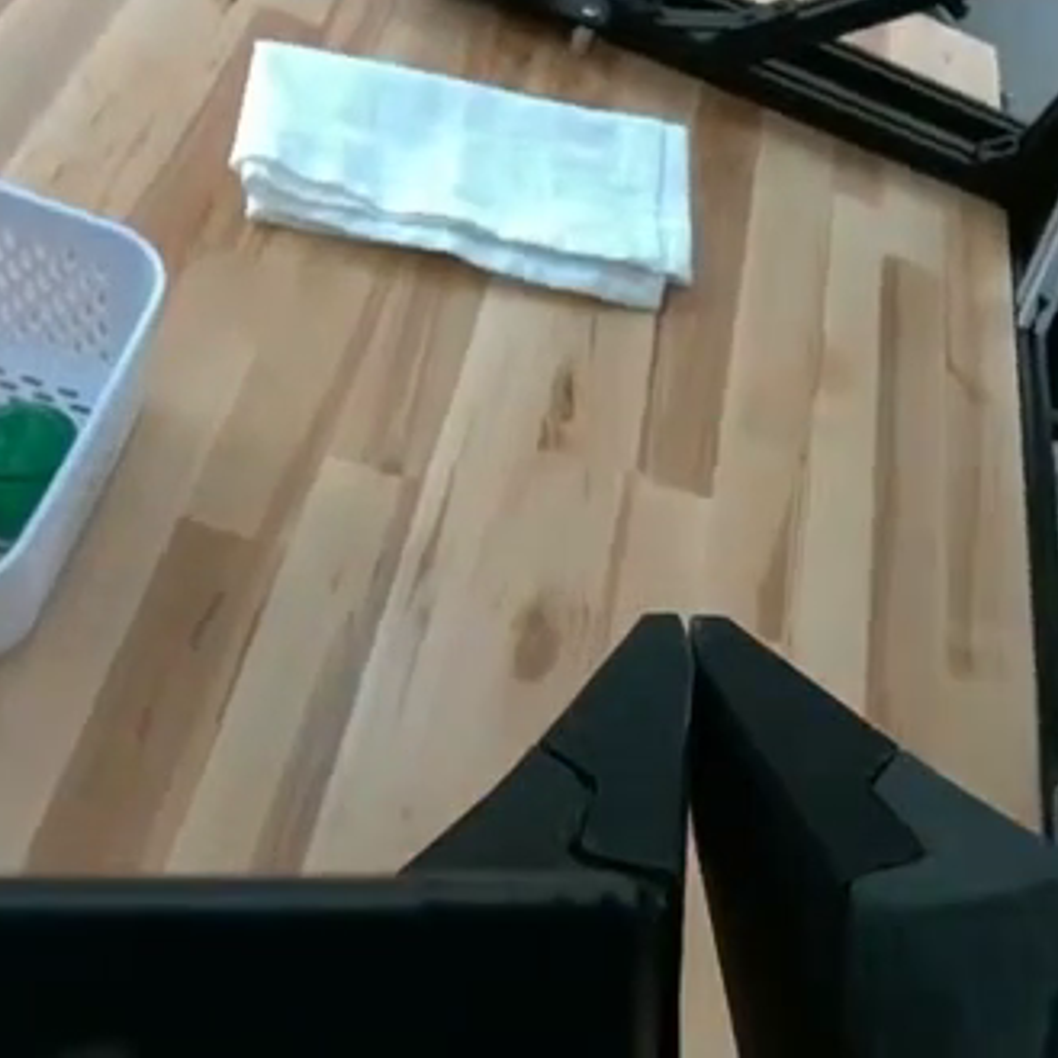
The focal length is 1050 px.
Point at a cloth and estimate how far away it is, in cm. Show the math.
Position in the image: (397, 155)
Edge pixels: (240, 123), (689, 223)
Size in pixels = √((689 - 240)² + (223 - 123)²) = 460 px
Real size ≈ 23.3 cm
Depth = focal length × real size / size in pixels = 1050 × 23.3 / 460 = 53.2 cm
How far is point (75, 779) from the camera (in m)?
0.356
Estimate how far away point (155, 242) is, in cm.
47.0
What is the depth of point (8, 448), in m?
0.357
